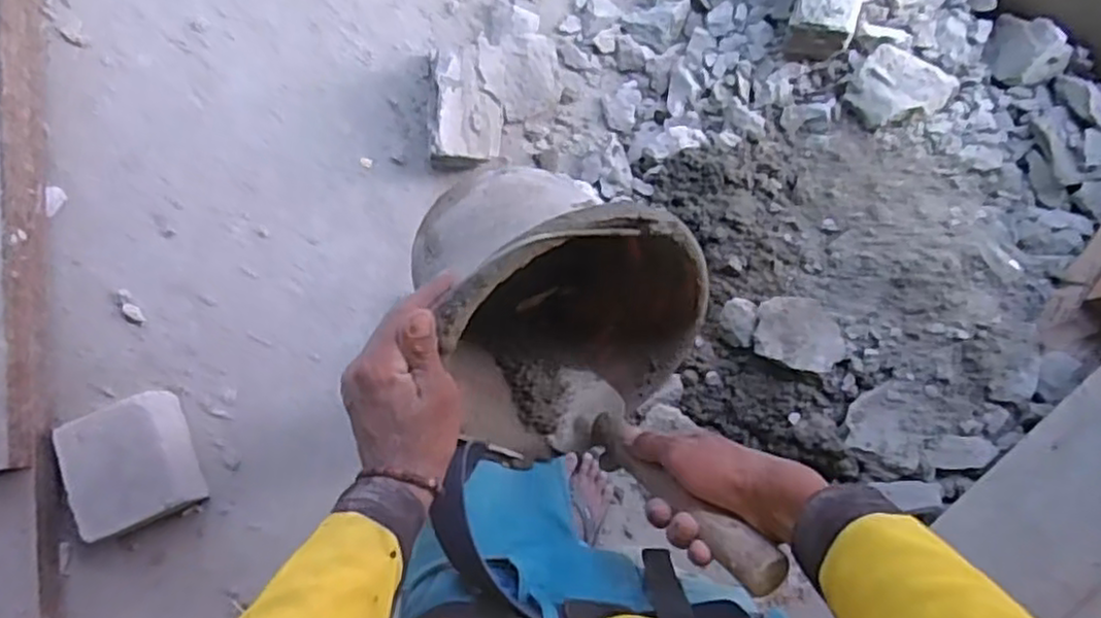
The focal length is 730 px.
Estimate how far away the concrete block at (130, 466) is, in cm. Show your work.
Edges: (63, 488), (192, 441)
True size ≈ 22.7 cm
Apparent size = √((192 − 63)² + (488 − 441)²) = 137 px
Distance = focal length × true size ÷ apparent size = 730 × 22.7 ÷ 137 = 121.0 cm
